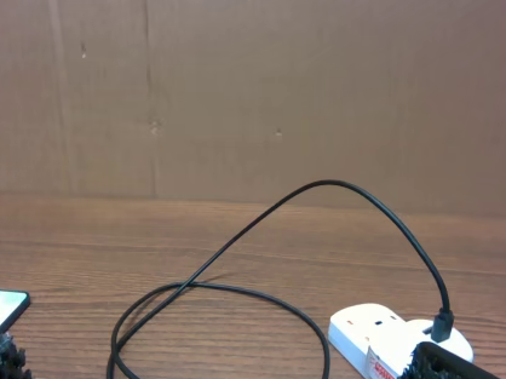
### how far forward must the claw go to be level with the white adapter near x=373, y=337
16.0 centimeters

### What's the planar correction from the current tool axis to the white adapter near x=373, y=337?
Right by 11.4 centimeters and down by 13.4 centimeters

